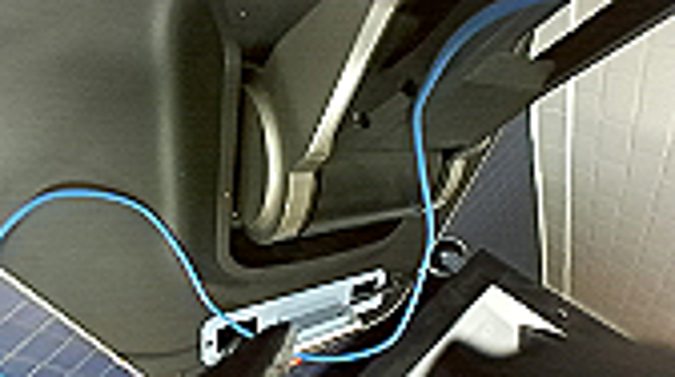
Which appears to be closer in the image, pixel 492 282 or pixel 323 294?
pixel 323 294

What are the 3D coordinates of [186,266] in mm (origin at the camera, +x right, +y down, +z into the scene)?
(-117, 55, 287)

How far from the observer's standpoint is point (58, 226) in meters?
0.236

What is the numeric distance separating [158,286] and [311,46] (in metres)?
0.221

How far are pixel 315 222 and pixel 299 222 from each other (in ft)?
0.043

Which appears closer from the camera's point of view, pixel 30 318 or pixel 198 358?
pixel 198 358

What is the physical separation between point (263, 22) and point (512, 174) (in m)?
1.190

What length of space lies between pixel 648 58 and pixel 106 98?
1.031 meters

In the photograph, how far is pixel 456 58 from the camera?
151mm

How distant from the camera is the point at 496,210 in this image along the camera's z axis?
1.307 metres

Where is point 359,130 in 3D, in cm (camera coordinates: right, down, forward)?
(1.4, -3.7, 19.3)

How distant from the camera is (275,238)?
9.91 inches

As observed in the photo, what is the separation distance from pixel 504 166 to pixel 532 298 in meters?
0.487

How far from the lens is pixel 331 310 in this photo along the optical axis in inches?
15.51

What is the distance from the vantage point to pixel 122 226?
0.259 meters

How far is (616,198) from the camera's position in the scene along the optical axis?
1.137m

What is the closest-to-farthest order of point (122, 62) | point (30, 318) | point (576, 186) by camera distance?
1. point (122, 62)
2. point (30, 318)
3. point (576, 186)

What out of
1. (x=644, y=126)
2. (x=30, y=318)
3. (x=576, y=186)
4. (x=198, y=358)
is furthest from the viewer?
(x=576, y=186)

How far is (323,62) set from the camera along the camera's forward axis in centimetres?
18.9

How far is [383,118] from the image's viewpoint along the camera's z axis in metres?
0.185

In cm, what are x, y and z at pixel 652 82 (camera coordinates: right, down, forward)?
(72.5, -26.4, 80.9)

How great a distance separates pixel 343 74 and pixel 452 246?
1.027m

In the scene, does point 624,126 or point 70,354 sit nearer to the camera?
point 70,354
